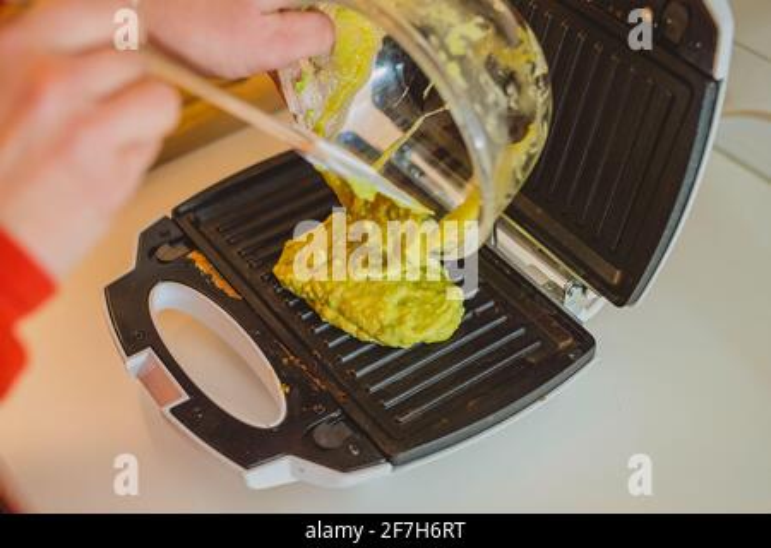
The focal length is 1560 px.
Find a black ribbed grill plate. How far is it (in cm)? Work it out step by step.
Position in the image: (381, 375)
Edge pixels: (185, 204), (531, 399)
Size in the image = √((531 − 185)² + (399 − 204)²) = 397 px
Physical size ≈ 22.8 cm
Depth = focal length × physical size ÷ size in the image = 1560 × 22.8 ÷ 397 = 89.6 cm
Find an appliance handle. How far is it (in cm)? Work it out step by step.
Position in the image: (227, 322)
Edge pixels: (131, 273), (309, 459)
Size in the image = √((309 − 131)² + (459 − 273)²) = 257 px
Physical size ≈ 14.8 cm
Depth = focal length × physical size ÷ size in the image = 1560 × 14.8 ÷ 257 = 89.8 cm
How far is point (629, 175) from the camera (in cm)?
84.8
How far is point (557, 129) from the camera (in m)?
0.881
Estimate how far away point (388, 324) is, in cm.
88.9
